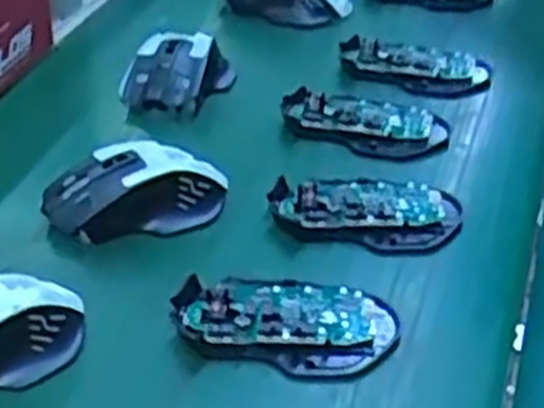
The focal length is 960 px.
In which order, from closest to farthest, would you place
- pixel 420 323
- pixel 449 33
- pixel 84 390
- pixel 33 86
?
pixel 84 390, pixel 420 323, pixel 33 86, pixel 449 33

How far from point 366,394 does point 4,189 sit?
0.326 meters

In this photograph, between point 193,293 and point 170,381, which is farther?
point 193,293

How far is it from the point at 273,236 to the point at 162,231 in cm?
6.7

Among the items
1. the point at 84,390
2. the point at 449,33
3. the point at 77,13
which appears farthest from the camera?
the point at 449,33

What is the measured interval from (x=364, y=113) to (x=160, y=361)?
11.10 inches

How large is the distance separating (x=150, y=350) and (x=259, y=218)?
134mm

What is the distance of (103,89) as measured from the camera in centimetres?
80.3

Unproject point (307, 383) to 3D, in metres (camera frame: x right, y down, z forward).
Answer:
(0.018, 0.089, 0.470)

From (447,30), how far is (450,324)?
53.9 centimetres

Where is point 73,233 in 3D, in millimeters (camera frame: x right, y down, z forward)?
(-117, 17, 561)

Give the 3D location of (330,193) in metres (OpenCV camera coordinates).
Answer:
(0.036, -0.006, 0.596)

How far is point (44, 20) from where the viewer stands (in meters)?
0.767

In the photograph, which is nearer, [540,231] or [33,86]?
[540,231]

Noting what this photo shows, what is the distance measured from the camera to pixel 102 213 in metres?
0.553

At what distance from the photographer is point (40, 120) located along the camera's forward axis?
0.739m

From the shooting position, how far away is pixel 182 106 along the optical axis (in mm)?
695

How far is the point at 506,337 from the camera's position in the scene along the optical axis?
1.718 feet

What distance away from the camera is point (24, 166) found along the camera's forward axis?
0.697 metres

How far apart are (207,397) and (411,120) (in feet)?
1.026

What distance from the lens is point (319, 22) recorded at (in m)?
0.850

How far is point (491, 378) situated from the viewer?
0.496 m

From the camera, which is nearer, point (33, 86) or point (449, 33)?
point (33, 86)
